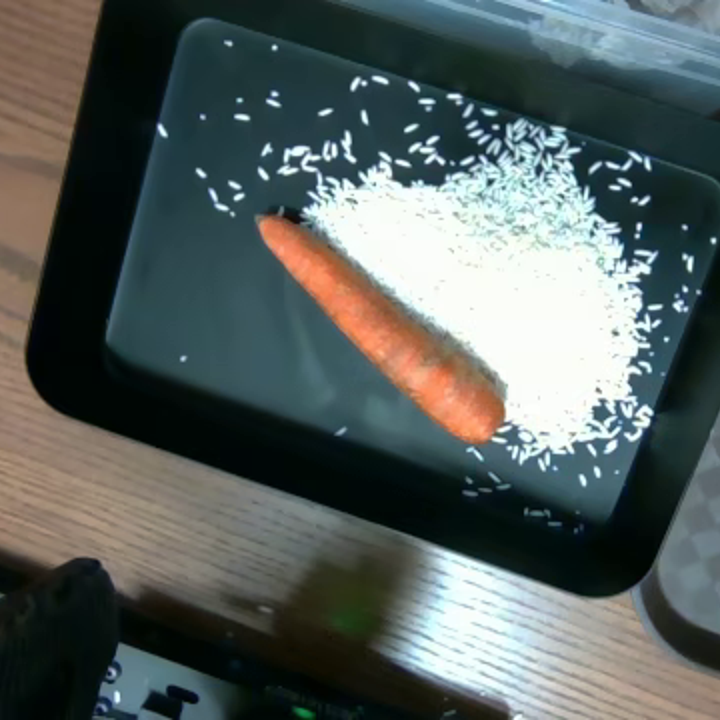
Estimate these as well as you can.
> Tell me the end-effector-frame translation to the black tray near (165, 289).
left: 0.115 m; down: 0.029 m; forward: 0.211 m
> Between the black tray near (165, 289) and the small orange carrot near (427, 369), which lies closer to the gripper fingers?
small orange carrot
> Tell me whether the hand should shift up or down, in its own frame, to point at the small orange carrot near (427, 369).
down
